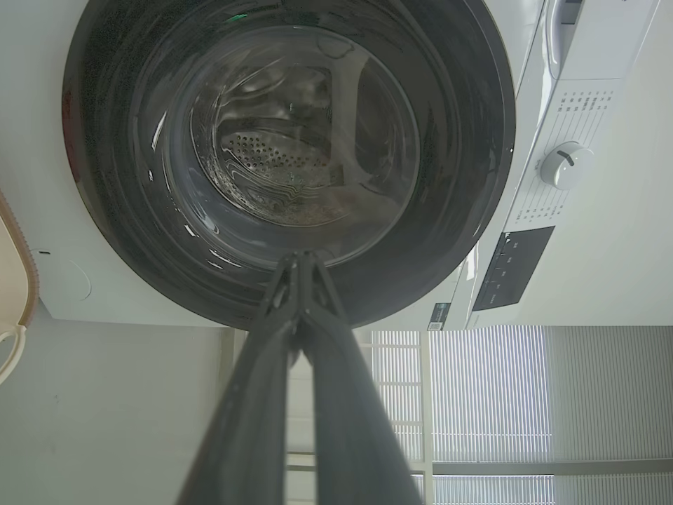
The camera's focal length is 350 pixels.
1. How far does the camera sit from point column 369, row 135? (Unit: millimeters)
approximately 435 millimeters
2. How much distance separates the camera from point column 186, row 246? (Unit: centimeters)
approximately 44.7 centimeters
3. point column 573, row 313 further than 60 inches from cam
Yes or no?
no
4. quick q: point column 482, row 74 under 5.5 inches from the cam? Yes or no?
no
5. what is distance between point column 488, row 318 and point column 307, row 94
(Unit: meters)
approximately 0.470 meters
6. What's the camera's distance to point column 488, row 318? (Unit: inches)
approximately 24.2 inches
